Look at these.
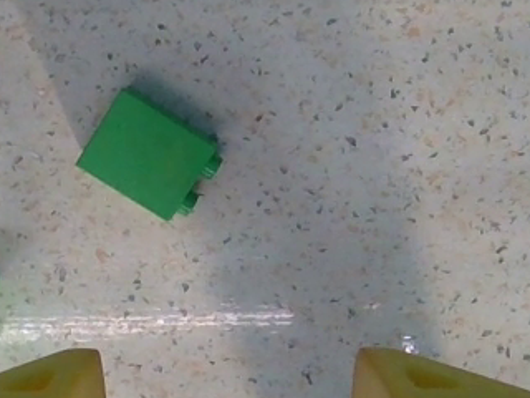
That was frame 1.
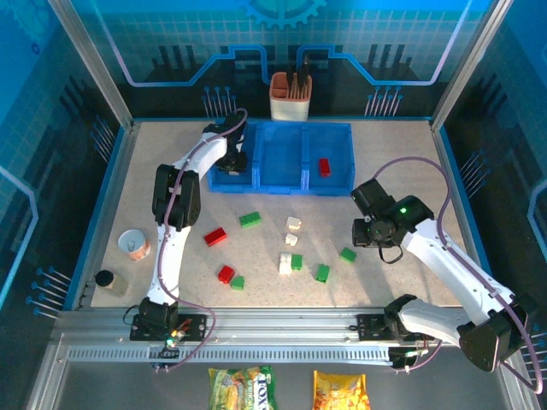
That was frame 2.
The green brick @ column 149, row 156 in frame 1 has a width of 4 cm.
